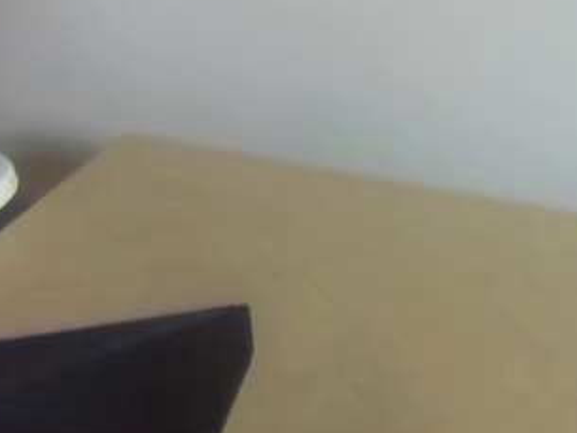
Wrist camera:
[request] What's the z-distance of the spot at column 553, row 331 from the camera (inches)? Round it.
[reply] 15
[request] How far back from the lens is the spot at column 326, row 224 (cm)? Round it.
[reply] 48
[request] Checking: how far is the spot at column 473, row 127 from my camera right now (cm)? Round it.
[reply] 66
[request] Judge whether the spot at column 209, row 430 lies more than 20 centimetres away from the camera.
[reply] No.
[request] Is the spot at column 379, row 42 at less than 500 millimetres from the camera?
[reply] No.
